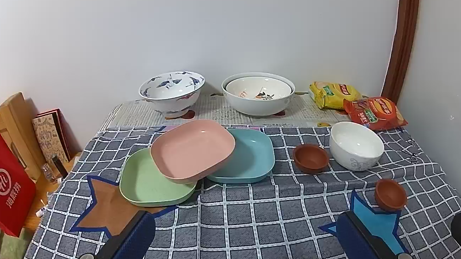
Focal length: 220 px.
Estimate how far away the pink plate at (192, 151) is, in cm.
39.8
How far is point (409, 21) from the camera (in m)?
0.500
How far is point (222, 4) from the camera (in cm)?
50.5
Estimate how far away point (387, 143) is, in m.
0.490
